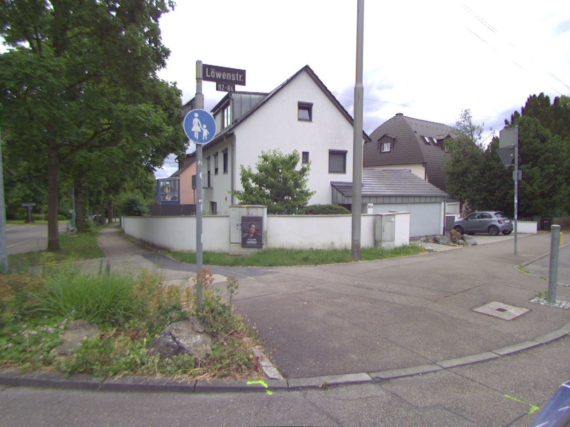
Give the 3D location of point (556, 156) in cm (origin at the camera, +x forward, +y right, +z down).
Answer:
(2495, 1936, -391)

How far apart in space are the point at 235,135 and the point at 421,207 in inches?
493

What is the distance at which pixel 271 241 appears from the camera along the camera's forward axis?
10854 millimetres

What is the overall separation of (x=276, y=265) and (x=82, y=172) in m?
11.2

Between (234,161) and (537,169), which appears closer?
(234,161)

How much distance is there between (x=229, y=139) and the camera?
62.7 feet

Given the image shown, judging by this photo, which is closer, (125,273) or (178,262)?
(125,273)

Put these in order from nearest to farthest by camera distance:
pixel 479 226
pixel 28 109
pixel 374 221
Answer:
pixel 28 109 → pixel 374 221 → pixel 479 226

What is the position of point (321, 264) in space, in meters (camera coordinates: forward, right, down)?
(8.61, 0.89, 1.20)

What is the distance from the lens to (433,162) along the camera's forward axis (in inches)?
1278

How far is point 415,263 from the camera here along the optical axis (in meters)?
8.82

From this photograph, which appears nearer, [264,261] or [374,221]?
[264,261]

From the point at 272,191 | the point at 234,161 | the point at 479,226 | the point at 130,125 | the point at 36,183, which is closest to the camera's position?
the point at 130,125

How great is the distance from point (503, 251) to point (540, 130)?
65.8ft

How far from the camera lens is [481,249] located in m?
12.2

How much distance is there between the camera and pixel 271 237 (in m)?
10.9

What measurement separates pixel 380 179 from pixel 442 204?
467 centimetres

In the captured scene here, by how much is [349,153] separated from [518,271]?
1328cm

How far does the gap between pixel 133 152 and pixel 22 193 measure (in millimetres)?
54271

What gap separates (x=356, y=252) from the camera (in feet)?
31.0

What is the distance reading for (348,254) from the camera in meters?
9.37

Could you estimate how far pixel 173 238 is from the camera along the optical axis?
486 inches

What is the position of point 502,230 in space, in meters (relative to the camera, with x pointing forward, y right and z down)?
(21.42, 13.23, 0.98)
